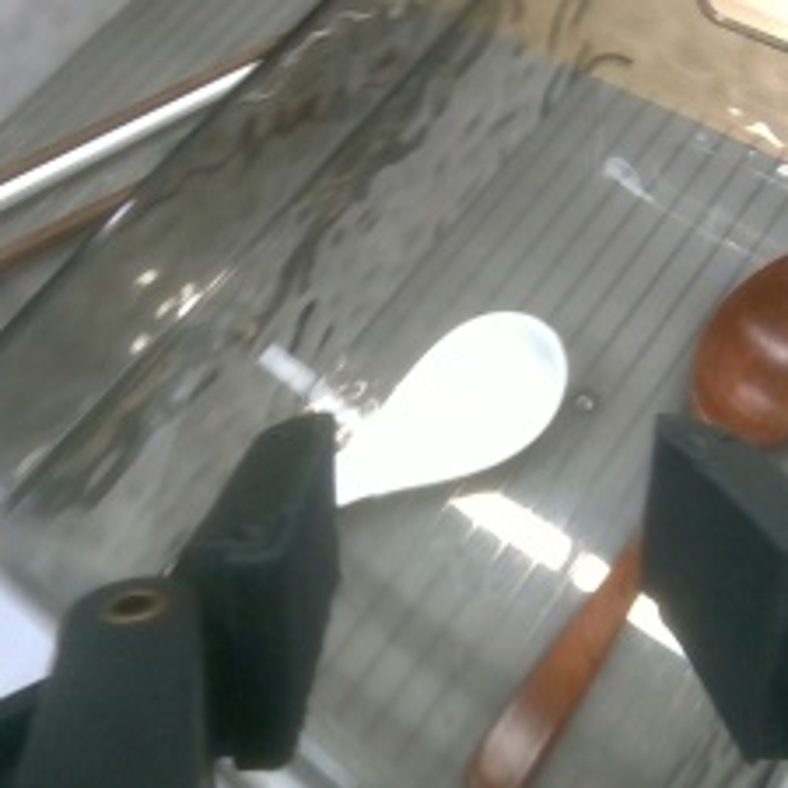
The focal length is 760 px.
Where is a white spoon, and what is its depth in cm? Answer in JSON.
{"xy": [467, 411], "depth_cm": 22.0}
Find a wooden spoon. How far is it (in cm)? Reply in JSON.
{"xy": [782, 334], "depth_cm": 21.2}
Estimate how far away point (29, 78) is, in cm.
30.9
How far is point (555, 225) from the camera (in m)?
0.26
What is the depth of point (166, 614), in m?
0.07
